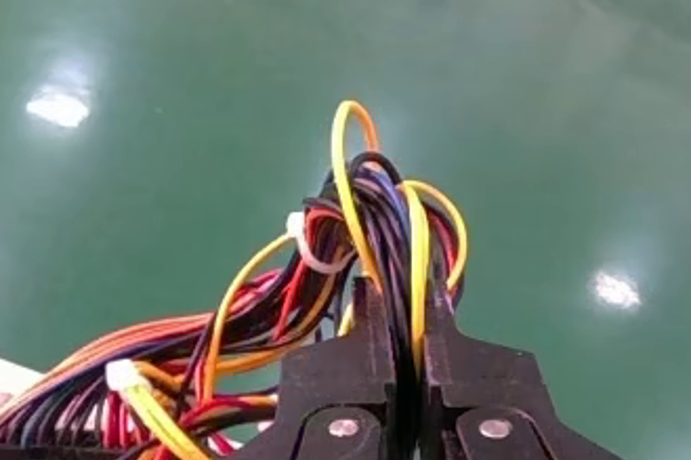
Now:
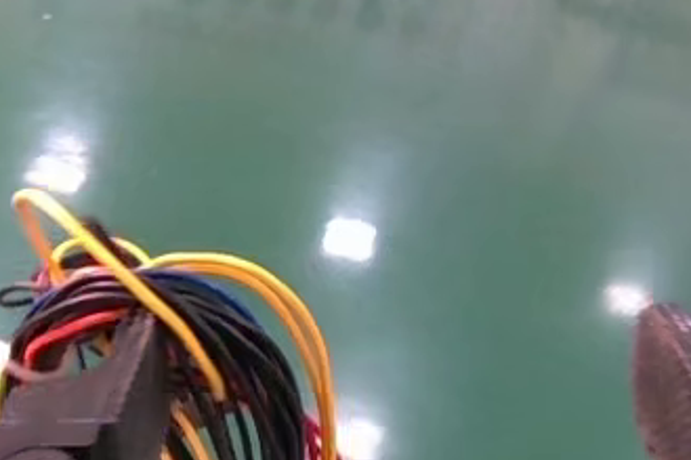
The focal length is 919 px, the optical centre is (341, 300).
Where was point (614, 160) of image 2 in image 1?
[618, 148]
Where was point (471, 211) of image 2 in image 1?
[471, 184]
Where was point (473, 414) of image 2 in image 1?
hidden
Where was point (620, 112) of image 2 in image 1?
[629, 100]
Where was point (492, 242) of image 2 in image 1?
[488, 217]
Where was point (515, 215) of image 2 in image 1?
[514, 192]
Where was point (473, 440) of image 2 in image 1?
hidden
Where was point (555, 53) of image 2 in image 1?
[571, 35]
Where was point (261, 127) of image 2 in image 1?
[269, 78]
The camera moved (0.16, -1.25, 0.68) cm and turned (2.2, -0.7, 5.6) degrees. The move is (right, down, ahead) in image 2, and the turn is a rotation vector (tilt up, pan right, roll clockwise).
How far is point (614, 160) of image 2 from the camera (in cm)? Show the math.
Match in image 1: (618, 148)
Lens distortion: small
With the camera's turn undone = (618, 148) rotated by (-2.2, 0.7, -5.6) degrees = (614, 157)
Disparity in y = 157 - 160 = -3 px, too small to triangulate
Estimated depth ≈ 300.3 cm
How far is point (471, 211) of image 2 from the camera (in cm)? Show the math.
Match in image 1: (471, 184)
Lens distortion: small
With the camera's turn undone = (471, 184) rotated by (-2.2, 0.7, -5.6) degrees = (472, 207)
Disparity in y = 207 - 211 = -4 px, too small to triangulate
Estimated depth ≈ 253.7 cm
